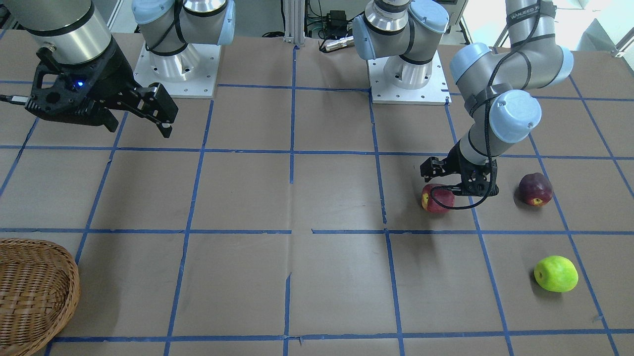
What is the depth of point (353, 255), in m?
0.83
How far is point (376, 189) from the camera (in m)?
0.93
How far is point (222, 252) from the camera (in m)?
0.82
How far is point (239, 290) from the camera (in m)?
0.78
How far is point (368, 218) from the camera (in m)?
0.88
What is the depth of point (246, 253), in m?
0.82
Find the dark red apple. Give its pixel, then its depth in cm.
(535, 189), 87.2 cm
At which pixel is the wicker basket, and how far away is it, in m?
(39, 281), 0.748 m
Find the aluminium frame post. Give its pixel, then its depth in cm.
(294, 10), 108.9 cm
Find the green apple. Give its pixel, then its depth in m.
(554, 274), 0.762 m
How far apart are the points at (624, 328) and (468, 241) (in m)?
0.37
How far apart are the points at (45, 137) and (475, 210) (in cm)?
118.3
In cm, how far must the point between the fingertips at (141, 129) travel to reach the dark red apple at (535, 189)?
89.8
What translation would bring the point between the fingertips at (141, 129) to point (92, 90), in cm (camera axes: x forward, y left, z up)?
-13.2, -0.6, 3.1
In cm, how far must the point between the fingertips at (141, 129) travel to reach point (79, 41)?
19.9
